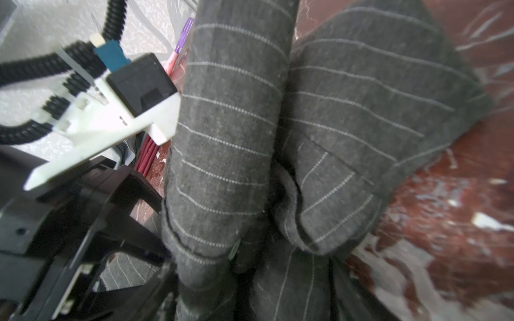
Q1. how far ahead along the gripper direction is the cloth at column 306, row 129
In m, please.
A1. 0.019

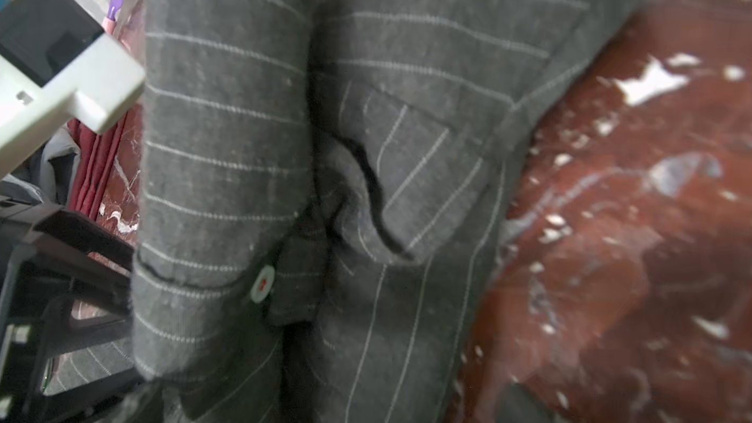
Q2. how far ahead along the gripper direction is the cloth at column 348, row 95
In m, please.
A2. 0.046

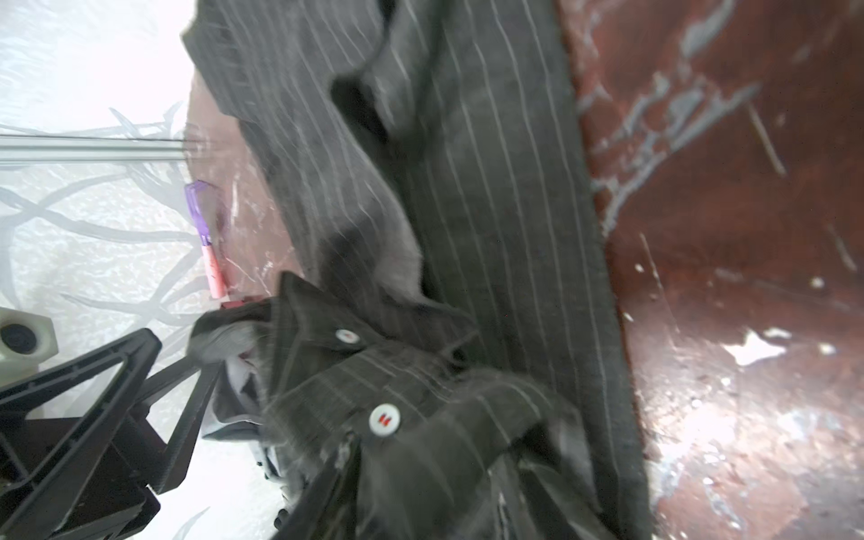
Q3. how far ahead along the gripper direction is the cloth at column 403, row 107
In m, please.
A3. 0.089

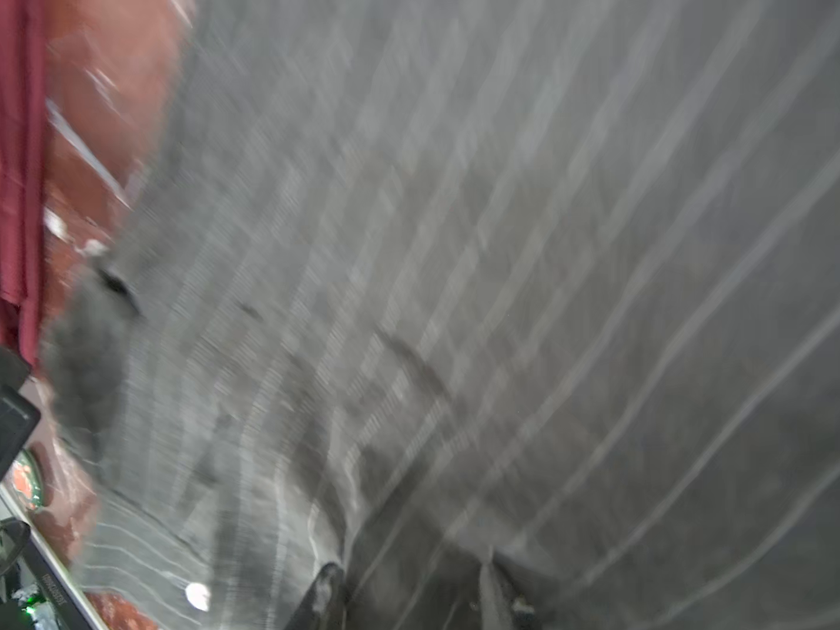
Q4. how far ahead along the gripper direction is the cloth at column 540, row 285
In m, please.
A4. 0.021

